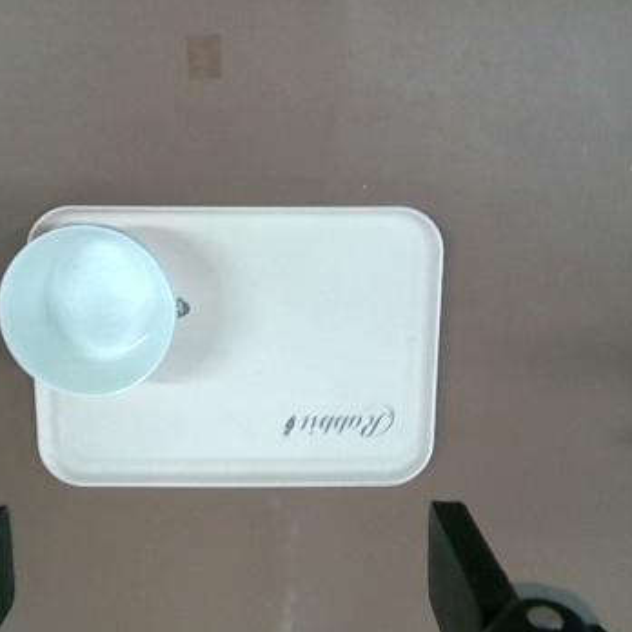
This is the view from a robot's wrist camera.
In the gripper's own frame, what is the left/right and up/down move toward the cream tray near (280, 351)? right: 2.0 cm, down: 4.7 cm
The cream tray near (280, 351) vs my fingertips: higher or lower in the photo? higher
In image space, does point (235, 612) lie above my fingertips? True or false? false
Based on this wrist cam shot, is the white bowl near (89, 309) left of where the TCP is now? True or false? true
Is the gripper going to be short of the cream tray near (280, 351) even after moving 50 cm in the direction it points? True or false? false
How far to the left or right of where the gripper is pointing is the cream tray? right: 2.0 cm
